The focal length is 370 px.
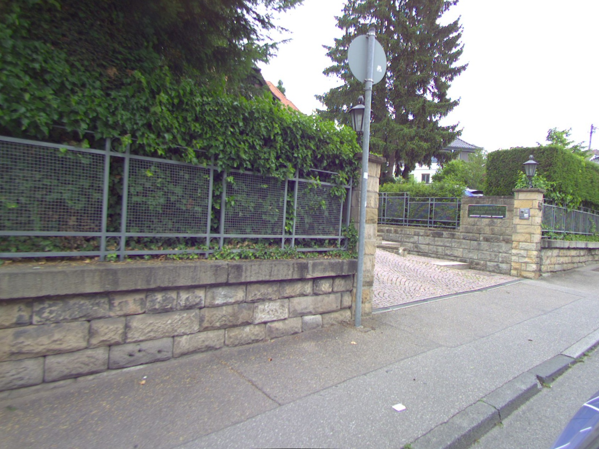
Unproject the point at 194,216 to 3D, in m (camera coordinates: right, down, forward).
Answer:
(-1.04, -0.07, 3.64)

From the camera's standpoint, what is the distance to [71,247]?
10.0 ft

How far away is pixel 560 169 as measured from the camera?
31.4ft

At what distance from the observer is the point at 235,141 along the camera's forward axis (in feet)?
12.3

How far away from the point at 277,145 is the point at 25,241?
8.00ft

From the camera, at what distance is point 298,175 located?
4.32 m

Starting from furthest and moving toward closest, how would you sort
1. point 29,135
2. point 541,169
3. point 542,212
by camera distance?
point 541,169 → point 542,212 → point 29,135

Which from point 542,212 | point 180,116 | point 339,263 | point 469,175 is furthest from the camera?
point 469,175

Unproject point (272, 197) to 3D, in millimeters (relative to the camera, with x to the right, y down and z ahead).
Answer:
(-306, -291, 4194)

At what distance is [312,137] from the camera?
4394 mm

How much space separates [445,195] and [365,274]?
16.9ft

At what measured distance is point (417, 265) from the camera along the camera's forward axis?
883 cm

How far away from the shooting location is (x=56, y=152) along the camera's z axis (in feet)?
9.29

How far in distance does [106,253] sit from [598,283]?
409 inches

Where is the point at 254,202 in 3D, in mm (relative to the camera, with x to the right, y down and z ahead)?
(-492, -224, 4024)

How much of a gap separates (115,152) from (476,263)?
9.57 meters

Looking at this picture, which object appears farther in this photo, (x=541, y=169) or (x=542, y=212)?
(x=541, y=169)

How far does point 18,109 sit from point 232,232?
1958 mm

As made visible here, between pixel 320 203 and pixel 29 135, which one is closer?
pixel 29 135

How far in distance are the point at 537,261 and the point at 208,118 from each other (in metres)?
8.81

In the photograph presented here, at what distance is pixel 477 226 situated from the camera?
10.4 meters

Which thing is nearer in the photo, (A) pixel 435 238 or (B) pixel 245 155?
(B) pixel 245 155

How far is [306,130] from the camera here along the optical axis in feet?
14.3
